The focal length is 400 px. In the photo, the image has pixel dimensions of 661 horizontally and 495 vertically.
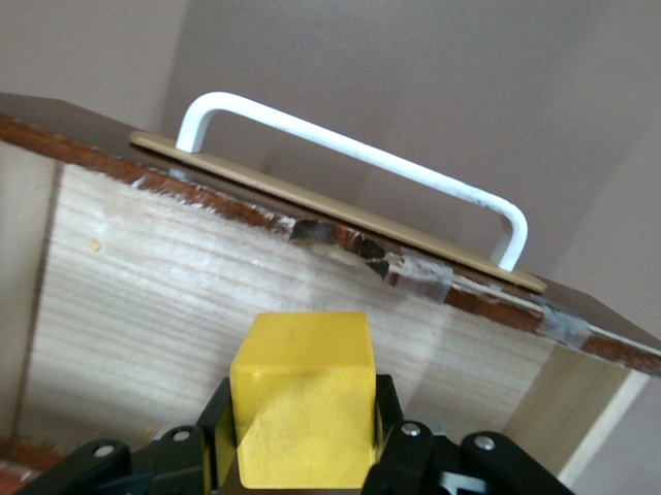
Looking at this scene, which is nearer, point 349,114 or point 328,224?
point 328,224

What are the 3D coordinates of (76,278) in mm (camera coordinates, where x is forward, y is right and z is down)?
(228, -147, 17)

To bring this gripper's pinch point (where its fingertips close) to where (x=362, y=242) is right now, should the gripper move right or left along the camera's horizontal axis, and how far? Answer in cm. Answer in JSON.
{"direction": "right", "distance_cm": 2.3}

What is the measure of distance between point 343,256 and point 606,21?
0.277 m

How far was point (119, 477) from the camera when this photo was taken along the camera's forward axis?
0.335ft

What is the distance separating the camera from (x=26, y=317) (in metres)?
0.231

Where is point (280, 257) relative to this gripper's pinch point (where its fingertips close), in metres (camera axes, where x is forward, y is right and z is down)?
(0.058, -0.018, -0.055)

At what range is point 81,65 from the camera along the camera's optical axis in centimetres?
30.1

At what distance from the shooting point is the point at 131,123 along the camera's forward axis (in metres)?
0.315

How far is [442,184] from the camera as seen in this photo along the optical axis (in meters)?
0.178

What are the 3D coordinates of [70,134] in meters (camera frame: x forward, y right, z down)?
(0.147, -0.098, -0.043)

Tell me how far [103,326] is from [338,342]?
16.5cm

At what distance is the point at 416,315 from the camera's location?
0.232 meters

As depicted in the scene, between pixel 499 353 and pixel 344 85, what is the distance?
0.218 m

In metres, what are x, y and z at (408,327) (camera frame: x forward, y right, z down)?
(0.234, 0.044, 0.046)

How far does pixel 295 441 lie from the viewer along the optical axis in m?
0.139

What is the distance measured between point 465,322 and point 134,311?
19.4 cm

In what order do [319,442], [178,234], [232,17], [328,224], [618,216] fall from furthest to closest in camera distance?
[618,216] > [232,17] > [178,234] > [328,224] > [319,442]

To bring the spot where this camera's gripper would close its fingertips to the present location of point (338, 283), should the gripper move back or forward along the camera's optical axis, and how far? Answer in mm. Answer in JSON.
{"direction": "forward", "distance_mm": 62}

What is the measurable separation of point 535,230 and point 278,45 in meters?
0.257

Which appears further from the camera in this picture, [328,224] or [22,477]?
[22,477]

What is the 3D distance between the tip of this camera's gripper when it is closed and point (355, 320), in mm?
36

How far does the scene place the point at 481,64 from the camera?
29.6 cm

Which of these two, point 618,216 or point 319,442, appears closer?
point 319,442

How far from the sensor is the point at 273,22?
0.289 m

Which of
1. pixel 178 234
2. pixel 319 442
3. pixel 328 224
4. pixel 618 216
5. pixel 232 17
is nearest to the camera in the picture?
pixel 319 442

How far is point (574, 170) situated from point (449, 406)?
0.709 ft
